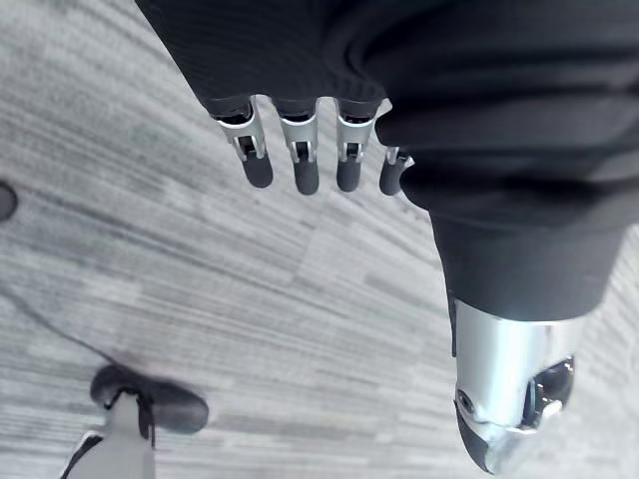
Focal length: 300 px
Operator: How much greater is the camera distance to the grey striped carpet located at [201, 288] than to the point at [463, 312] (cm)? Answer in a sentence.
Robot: The grey striped carpet located at [201, 288] is farther by 50.7 cm.
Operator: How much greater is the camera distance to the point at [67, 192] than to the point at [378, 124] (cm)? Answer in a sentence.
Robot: The point at [67, 192] is farther by 39.7 cm.
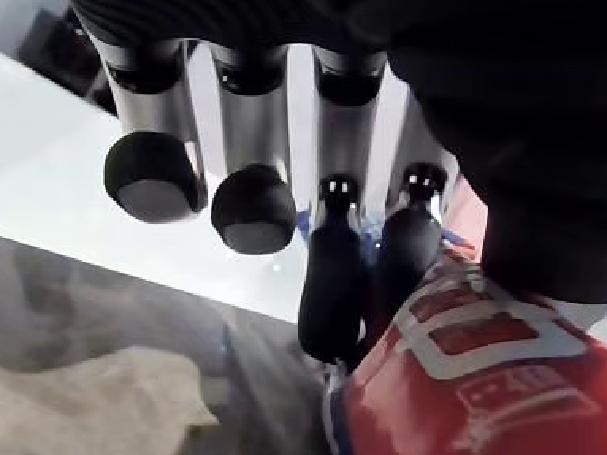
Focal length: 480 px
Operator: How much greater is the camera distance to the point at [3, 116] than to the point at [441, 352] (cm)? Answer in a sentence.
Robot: The point at [3, 116] is farther by 25.8 cm.
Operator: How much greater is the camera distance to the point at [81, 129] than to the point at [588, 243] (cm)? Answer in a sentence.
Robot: The point at [81, 129] is farther by 30.7 cm.
